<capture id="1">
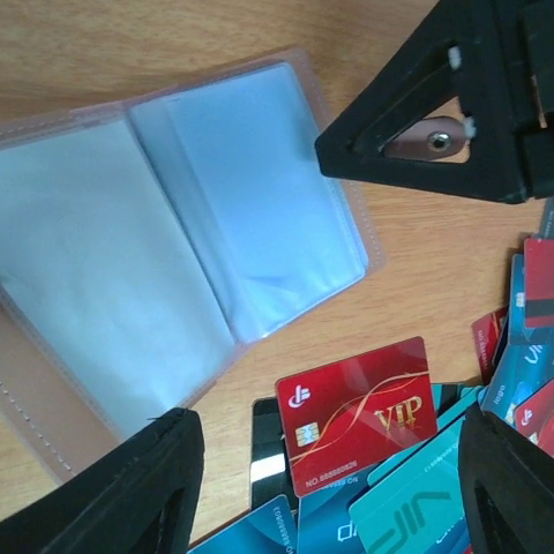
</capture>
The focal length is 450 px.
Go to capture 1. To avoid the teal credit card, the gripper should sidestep left.
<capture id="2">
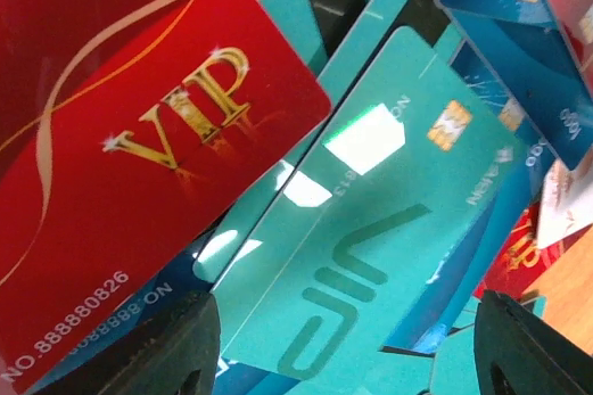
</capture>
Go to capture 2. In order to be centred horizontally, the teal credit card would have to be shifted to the left.
